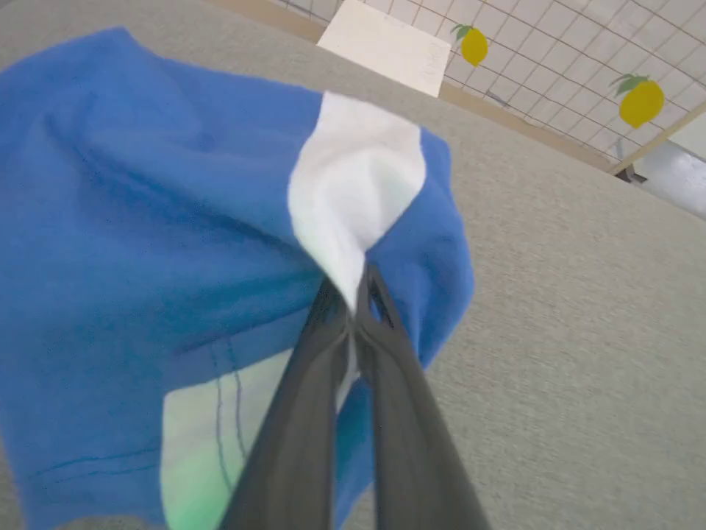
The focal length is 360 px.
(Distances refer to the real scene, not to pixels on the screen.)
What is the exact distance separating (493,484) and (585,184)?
0.703 feet

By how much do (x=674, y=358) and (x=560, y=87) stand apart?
637 mm

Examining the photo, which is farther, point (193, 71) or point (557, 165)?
point (557, 165)

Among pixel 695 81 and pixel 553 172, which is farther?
pixel 695 81

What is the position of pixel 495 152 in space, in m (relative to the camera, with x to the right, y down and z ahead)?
(0.096, -0.077, 0.246)

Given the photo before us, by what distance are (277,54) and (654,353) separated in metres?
0.29

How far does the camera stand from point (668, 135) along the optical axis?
27.00 inches

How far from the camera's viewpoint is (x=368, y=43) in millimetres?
593

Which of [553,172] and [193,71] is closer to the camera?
[193,71]

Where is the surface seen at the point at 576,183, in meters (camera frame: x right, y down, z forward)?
(0.158, -0.058, 0.256)

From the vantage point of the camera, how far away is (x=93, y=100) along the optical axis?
0.13m

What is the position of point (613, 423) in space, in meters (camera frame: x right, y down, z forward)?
(0.127, 0.077, 0.178)

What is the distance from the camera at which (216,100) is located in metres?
0.15

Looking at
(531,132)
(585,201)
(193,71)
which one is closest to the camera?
(193,71)

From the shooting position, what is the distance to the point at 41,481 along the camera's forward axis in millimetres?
110

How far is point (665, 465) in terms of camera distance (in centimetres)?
17.7

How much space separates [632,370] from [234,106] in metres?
0.24

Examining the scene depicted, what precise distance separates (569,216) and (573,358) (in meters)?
0.10

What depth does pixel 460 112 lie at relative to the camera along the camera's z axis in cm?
25.6

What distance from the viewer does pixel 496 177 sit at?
0.762 feet

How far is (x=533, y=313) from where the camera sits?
19.1cm

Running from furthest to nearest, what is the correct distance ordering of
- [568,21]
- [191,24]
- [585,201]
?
[568,21] → [585,201] → [191,24]

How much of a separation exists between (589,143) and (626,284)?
2.213 feet
